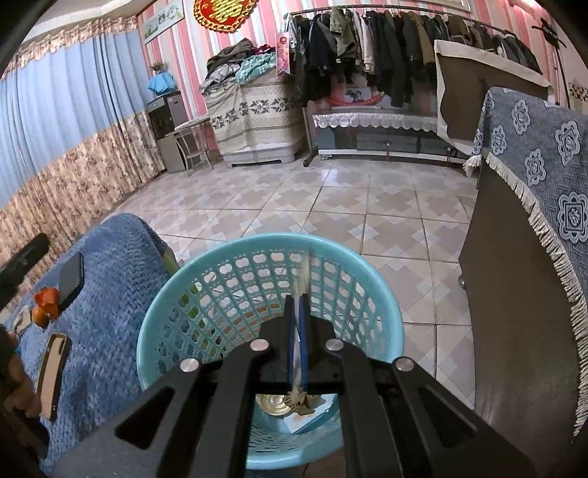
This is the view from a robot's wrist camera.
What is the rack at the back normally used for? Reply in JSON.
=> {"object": "clothes rack", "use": "hanging clothes"}
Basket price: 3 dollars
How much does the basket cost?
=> The basket costs 3 dollars.
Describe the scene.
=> A dark gripper reaches into a round plastic basket in a room with a tiled floor. Clothes hang on a rack at the back, and long curtains cover the left side. Furniture draped with patterned cloth stands on the right.
Identify whichever of the point at 167,90 and the point near 270,405 lies farther from the camera.
=> point at 167,90
Ranking the light blue plastic basket near 206,294 and the point at 132,88 by distance from the camera, which comes out farther?
=> point at 132,88
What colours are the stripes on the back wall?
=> Pink and white
